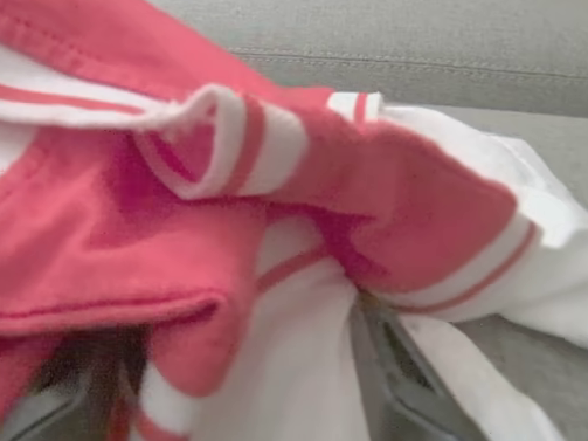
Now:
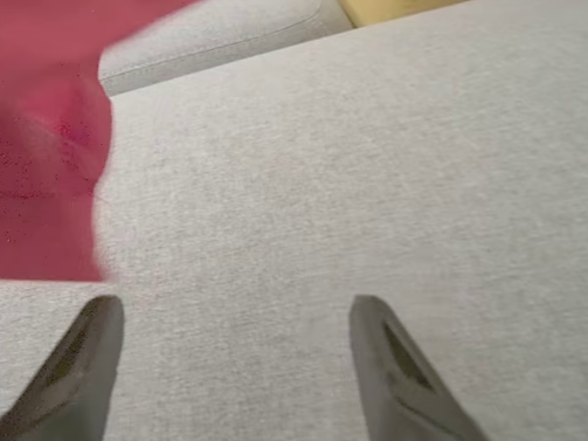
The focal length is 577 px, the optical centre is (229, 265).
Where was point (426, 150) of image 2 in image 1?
out of view
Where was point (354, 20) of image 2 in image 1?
out of view
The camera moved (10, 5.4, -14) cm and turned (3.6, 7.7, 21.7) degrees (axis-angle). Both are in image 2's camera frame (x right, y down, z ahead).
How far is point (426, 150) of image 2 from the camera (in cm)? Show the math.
In image 1: out of view, so can't triangulate
Depth by eye ≈ 26.4 cm
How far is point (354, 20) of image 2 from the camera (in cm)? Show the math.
In image 1: out of view, so can't triangulate
Depth by eye ≈ 66.2 cm
